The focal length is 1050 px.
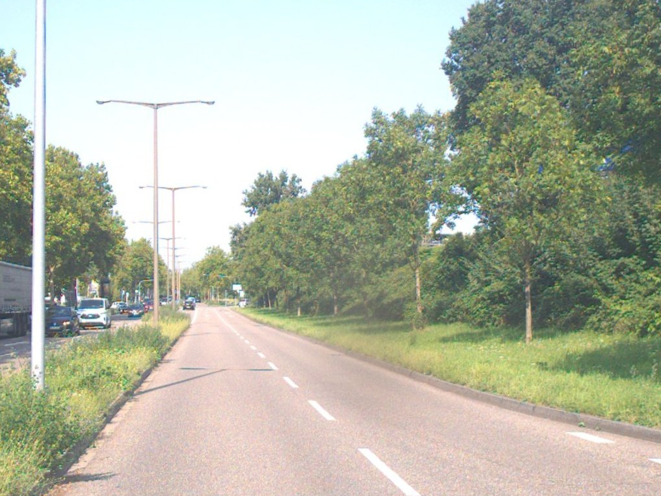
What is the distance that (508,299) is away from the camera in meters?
39.0

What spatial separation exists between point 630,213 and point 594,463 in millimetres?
22106

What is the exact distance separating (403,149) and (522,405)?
88.1ft

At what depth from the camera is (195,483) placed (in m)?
9.48

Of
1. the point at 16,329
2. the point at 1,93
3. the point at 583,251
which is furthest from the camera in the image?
the point at 16,329

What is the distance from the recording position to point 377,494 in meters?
9.04

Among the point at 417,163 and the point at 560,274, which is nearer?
the point at 560,274

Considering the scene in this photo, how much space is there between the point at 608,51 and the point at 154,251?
32.9 metres

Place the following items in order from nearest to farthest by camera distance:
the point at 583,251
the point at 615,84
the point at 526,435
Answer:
the point at 526,435 → the point at 615,84 → the point at 583,251

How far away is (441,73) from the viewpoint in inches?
1934

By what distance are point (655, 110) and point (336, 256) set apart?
44582 millimetres

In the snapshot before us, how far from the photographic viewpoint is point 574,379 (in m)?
18.6

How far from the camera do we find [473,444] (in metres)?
12.9

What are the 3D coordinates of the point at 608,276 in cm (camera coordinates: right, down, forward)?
(830, 85, 3222)

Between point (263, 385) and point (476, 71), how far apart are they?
2871 cm

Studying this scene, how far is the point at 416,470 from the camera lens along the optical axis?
10457mm

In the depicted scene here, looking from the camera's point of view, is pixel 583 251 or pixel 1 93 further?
pixel 1 93

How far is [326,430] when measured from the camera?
45.7 feet

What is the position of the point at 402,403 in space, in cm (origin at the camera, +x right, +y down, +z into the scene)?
(125, 260, 1847)

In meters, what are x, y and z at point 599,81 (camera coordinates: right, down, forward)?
(3.97, -2.35, 16.04)

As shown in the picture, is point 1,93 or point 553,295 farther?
point 1,93

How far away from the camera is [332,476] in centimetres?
997

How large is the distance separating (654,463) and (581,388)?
18.2ft
